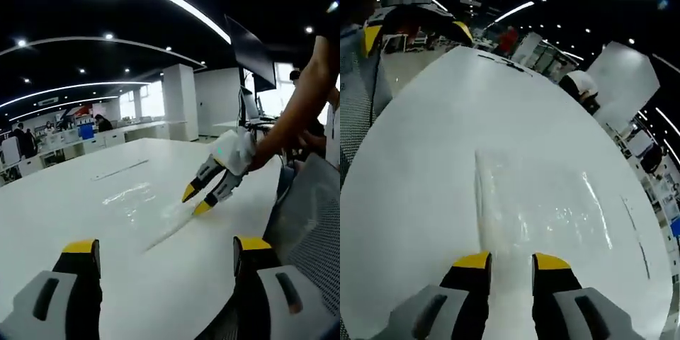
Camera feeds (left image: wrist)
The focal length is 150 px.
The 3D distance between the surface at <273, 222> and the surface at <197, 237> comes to 18 cm.
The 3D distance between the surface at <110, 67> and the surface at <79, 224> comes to 507 cm.
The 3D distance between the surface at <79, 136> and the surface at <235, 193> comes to 278 cm.
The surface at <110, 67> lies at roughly 370 cm from the camera.
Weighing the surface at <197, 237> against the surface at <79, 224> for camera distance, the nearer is the surface at <197, 237>.
